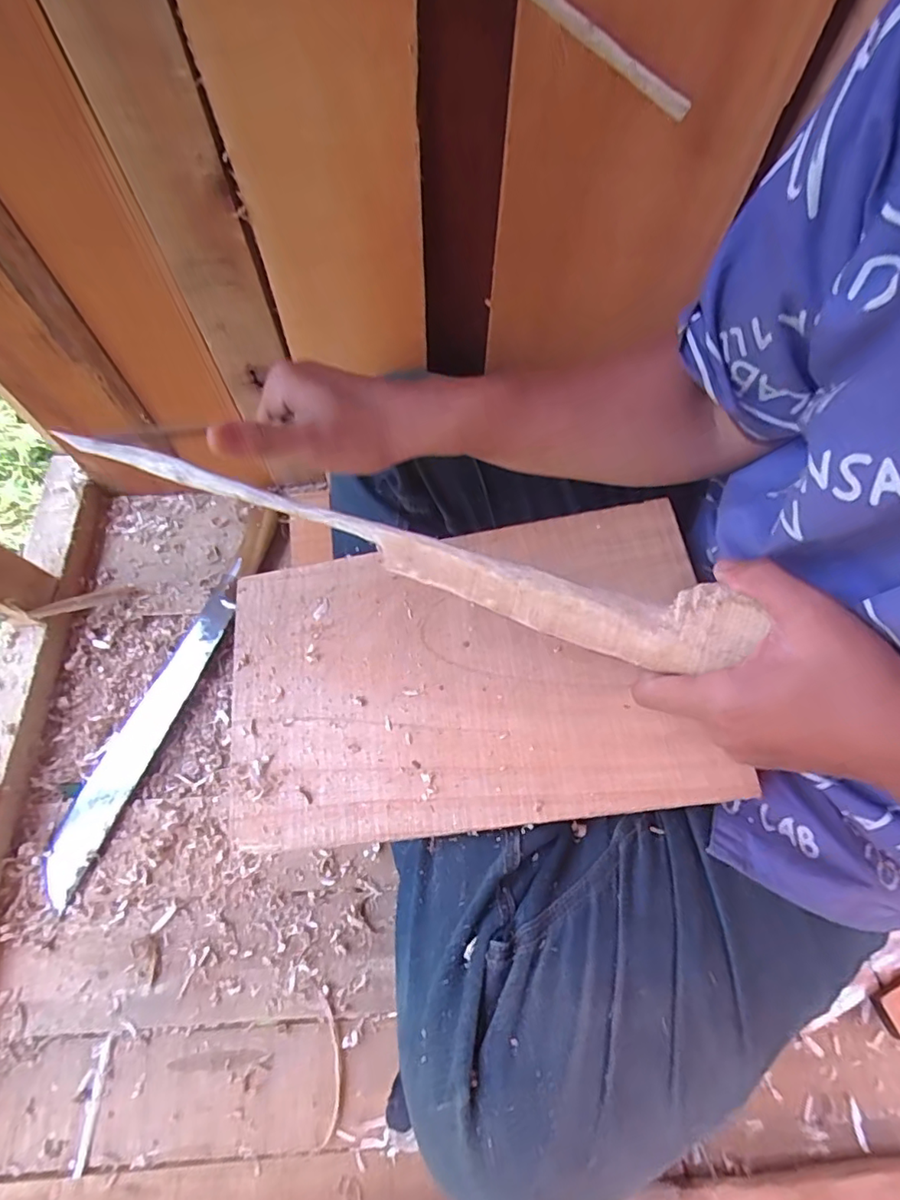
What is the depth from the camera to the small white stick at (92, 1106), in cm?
42.5
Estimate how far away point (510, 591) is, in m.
0.29
